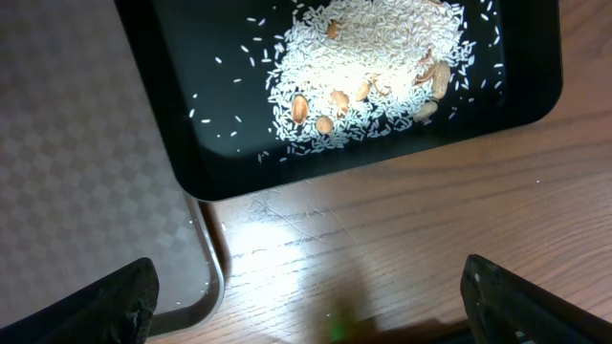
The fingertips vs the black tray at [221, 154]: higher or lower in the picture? The fingertips are lower in the picture.
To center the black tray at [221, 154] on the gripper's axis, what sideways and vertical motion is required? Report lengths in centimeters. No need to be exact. In the tool frame, pointing the fingers straight at the black tray at [221, 154] calls for a shift of 7 centimeters to the left and 2 centimeters down.
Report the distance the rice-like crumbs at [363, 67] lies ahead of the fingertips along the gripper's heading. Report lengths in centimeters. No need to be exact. Around 18 centimeters to go.
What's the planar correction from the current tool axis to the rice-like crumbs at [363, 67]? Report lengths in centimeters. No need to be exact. It's 4 centimeters to the right and 4 centimeters up in the gripper's frame.
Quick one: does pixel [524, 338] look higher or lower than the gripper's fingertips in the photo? Pixel [524, 338] is lower in the photo.
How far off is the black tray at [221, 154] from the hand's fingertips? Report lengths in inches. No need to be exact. About 7 inches.
